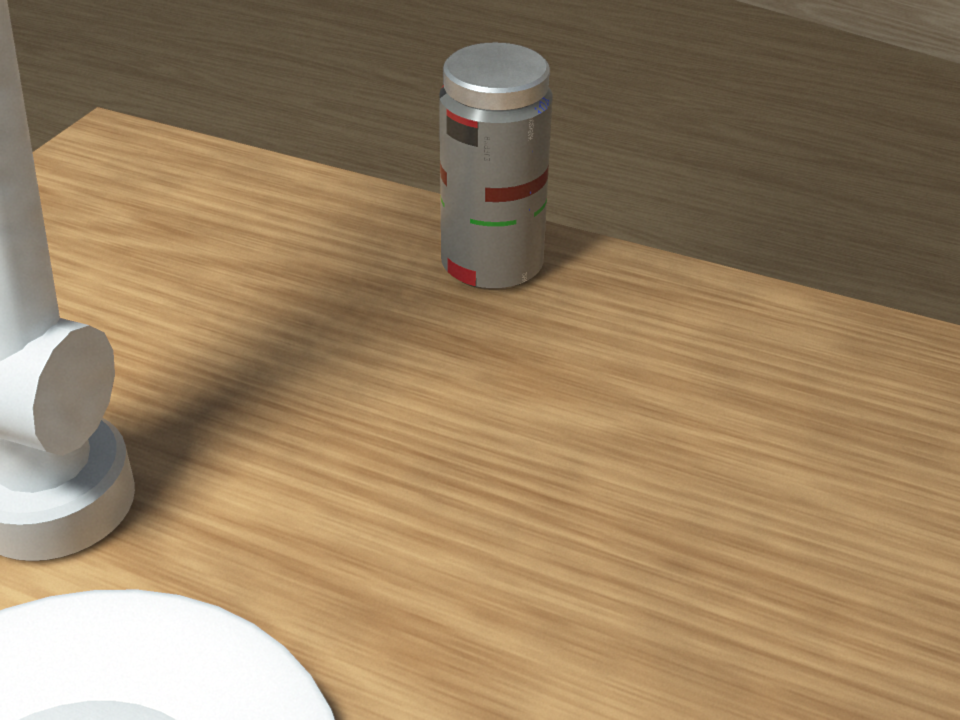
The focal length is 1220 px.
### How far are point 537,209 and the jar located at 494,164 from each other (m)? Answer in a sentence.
Between point 537,209 and the jar located at 494,164, the distance is 0.05 m.

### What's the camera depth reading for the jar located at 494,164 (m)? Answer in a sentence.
Relative to the camera, the jar located at 494,164 sits at a depth of 0.73 m.

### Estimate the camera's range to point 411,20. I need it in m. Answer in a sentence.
Along the camera's viewing axis, point 411,20 is 2.69 m out.

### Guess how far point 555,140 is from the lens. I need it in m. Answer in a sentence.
Point 555,140 sits 2.29 m from the camera.

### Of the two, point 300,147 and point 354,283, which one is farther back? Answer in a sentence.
In terms of distance to the camera, between point 300,147 and point 354,283 the larger belongs to point 300,147.

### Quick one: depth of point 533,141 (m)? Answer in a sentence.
Seen from the camera, point 533,141 lies at a depth of 0.73 m.

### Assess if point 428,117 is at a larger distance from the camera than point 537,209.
yep

